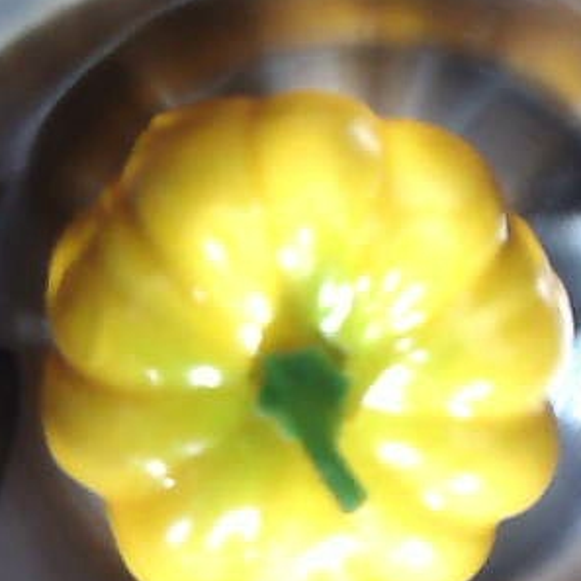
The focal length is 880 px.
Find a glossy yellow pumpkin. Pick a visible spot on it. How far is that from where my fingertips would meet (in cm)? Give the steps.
Where the fingertips would meet: at (329, 375), depth ~ 12.3 cm
Glossy yellow pumpkin: at (304, 458), depth ~ 11.5 cm
Forward = object depth - fingertip depth = 11.5 - 12.3 = -0.8 cm
Right of the fingertips ~ -0.3 cm
Down from the fingertips ~ 0.9 cm
Distance = sqrt(forward**2 + right**2 + down**2) = sqrt((-0.8)**2 + (-0.3)**2 + 0.9**2) = 1.2 cm
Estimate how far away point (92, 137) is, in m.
0.136
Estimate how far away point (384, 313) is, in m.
0.113
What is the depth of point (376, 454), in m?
0.114
